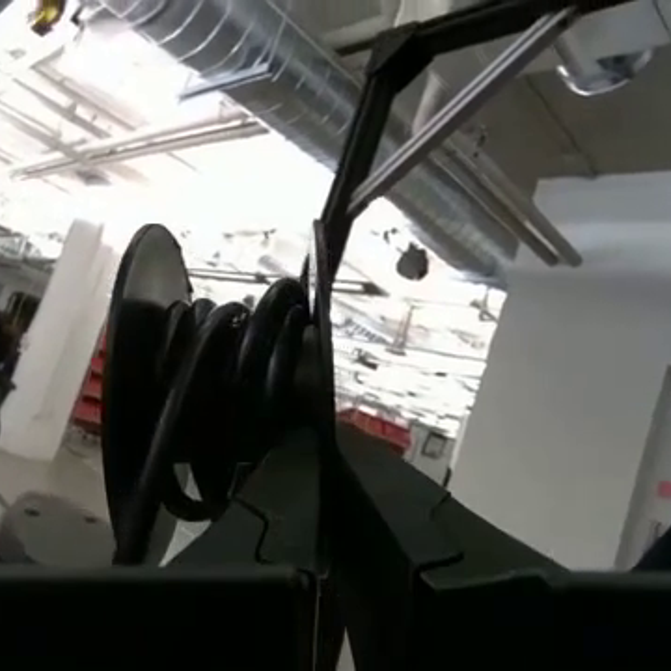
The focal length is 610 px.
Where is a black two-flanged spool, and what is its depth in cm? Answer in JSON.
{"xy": [200, 390], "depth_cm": 12.1}
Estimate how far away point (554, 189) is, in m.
3.790
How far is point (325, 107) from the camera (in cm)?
300.1
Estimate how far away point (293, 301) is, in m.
0.124
